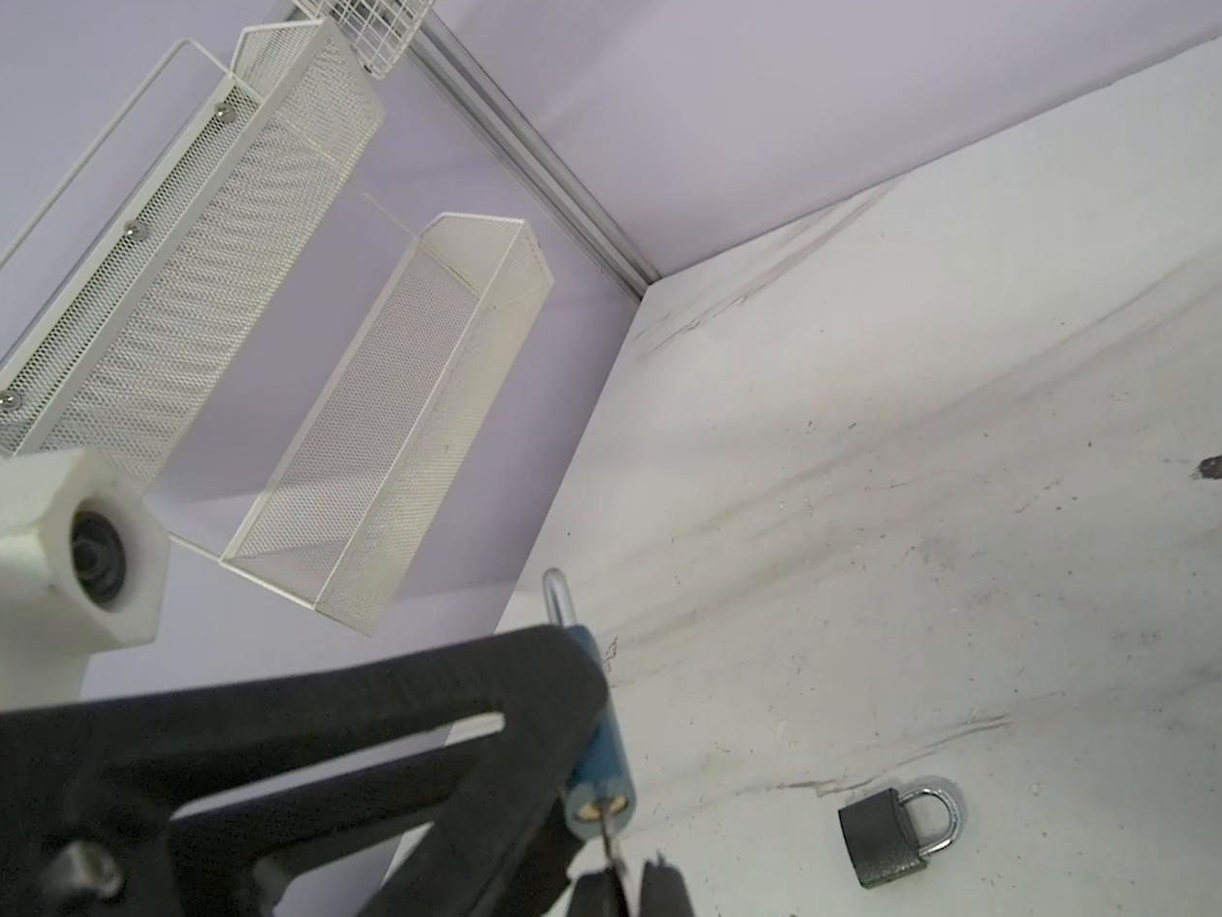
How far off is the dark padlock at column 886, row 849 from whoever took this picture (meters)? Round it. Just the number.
0.28
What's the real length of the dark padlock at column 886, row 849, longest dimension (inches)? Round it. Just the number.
2
